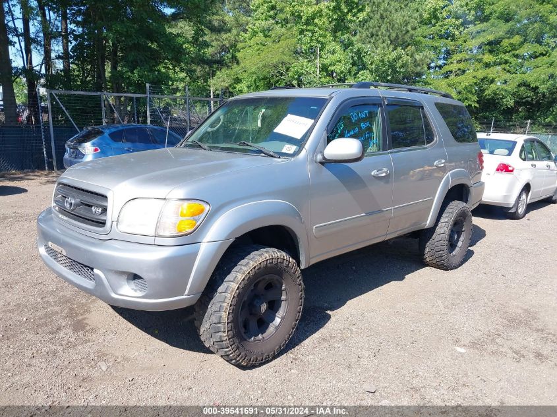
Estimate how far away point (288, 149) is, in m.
3.635
